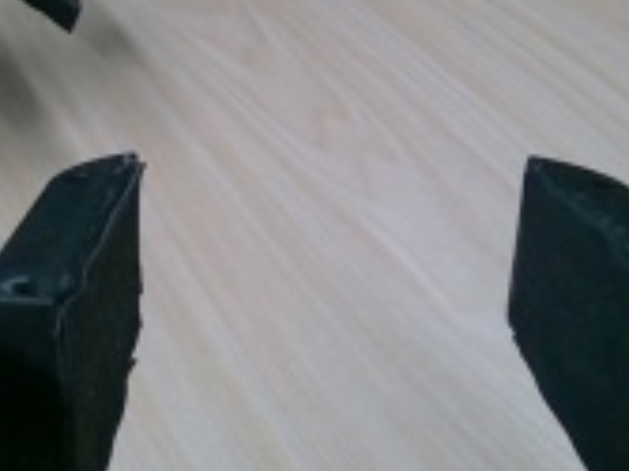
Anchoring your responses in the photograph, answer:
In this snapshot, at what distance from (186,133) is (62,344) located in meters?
0.365

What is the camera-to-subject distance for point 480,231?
1.199 feet

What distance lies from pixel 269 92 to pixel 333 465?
20.5 cm

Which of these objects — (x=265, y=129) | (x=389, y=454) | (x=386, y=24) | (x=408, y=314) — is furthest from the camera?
(x=386, y=24)

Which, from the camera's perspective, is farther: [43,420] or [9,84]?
[9,84]

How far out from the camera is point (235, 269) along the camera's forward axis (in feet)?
1.216

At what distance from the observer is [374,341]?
0.341 metres

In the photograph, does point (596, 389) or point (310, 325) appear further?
point (310, 325)

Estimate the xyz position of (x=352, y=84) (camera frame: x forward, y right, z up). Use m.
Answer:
(0.431, 0.019, 0.080)

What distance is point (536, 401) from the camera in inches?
12.54

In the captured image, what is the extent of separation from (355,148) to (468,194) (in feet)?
0.197

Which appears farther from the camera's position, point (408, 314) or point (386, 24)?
point (386, 24)

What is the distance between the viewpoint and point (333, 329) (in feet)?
1.137

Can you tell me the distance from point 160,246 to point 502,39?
210 millimetres

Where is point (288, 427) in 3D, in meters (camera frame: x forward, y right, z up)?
(0.324, -0.011, -0.073)

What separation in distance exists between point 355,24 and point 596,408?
39.7 cm

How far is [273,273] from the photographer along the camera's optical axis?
0.367 m

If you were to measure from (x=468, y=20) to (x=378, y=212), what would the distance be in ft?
0.456

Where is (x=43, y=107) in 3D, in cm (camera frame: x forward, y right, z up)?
(45.5, -15.6, 7.3)

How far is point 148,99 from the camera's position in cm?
44.5

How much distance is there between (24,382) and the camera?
0.234ft

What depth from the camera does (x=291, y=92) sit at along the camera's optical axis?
43.4 centimetres

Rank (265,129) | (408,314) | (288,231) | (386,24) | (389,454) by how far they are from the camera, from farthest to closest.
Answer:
(386,24)
(265,129)
(288,231)
(408,314)
(389,454)
